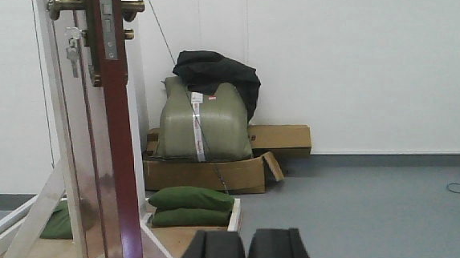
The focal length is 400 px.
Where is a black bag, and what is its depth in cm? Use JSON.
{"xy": [217, 65], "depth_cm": 272.6}
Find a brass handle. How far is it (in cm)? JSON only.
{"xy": [64, 7], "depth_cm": 73.5}
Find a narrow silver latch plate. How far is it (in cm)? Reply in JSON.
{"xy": [106, 25], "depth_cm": 75.8}
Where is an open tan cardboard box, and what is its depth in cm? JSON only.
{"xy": [204, 176], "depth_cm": 262.7}
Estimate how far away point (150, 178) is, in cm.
268.0
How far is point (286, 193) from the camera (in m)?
2.68
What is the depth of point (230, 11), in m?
2.86
